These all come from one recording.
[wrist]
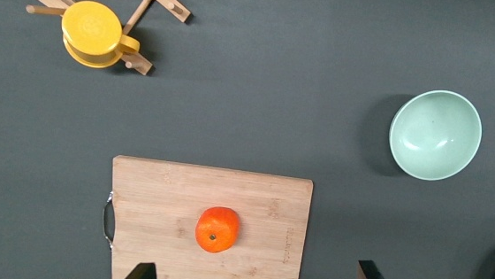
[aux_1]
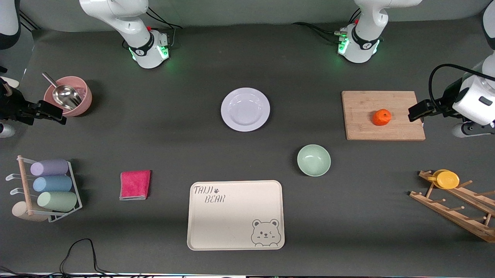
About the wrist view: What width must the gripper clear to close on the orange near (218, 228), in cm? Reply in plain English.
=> Around 6.8 centimetres, I'd say.
